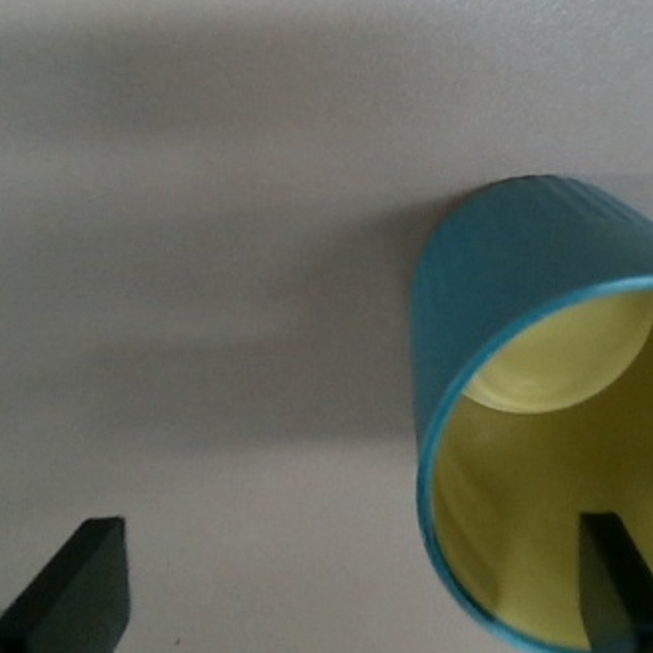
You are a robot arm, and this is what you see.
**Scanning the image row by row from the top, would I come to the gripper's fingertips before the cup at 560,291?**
No.

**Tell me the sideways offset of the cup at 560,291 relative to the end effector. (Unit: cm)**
About 3.8 centimetres to the right, I think.

